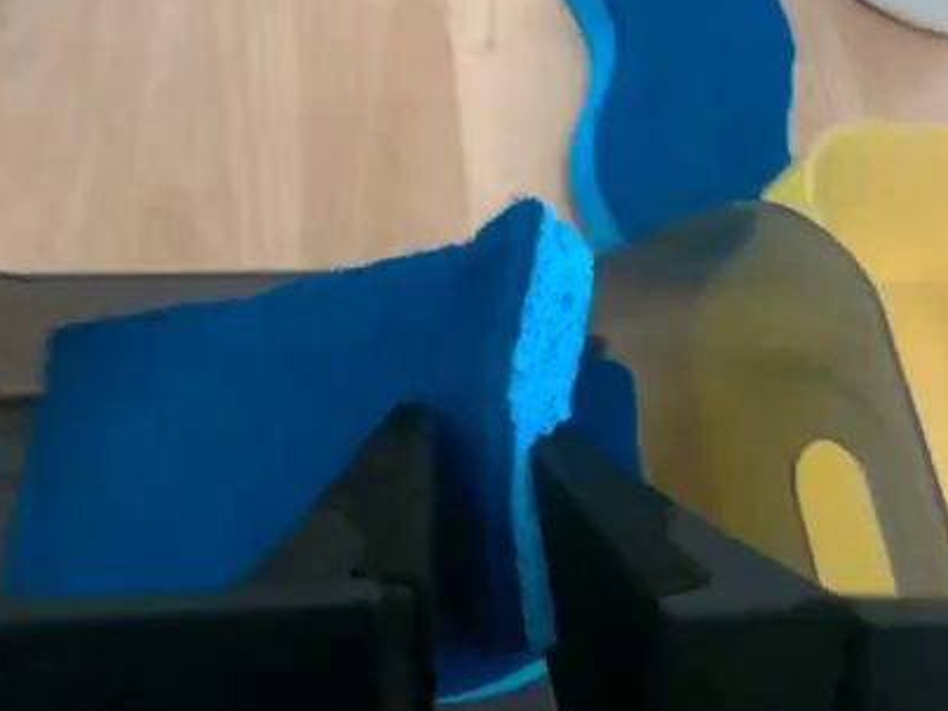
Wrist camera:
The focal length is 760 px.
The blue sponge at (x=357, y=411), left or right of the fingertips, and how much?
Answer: left: 1.8 cm
